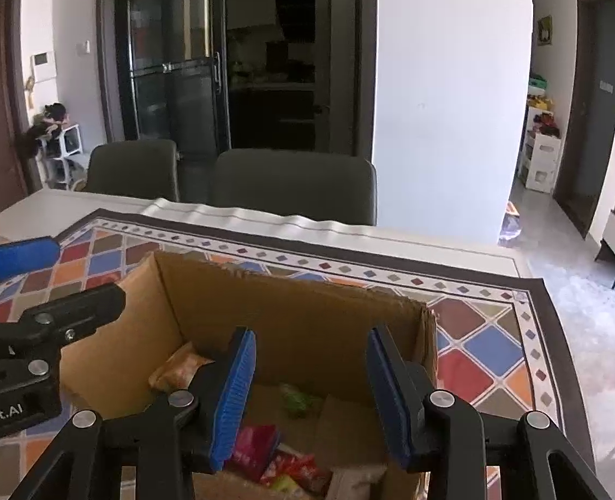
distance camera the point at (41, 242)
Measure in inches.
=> About 5.7 in from the camera.
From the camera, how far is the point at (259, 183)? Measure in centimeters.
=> 69.5 cm or so.
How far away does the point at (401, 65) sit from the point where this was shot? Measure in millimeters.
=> I'd say 1066 mm.
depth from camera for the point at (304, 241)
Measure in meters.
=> Its depth is about 0.584 m.
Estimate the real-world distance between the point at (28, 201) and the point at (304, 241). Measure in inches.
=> Roughly 37.6 in in a straight line.
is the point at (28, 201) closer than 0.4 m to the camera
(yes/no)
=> No
